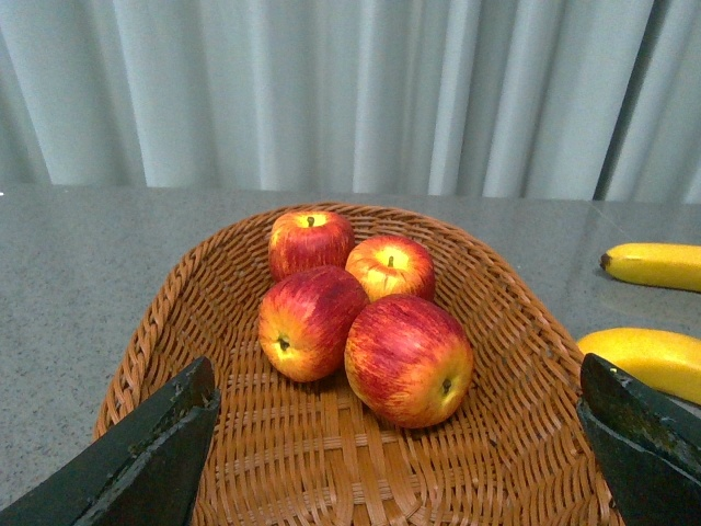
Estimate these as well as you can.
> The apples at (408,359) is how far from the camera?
Roughly 22.3 centimeters
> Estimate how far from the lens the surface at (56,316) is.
Roughly 36.0 centimeters
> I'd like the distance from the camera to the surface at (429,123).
Roughly 61.0 centimeters
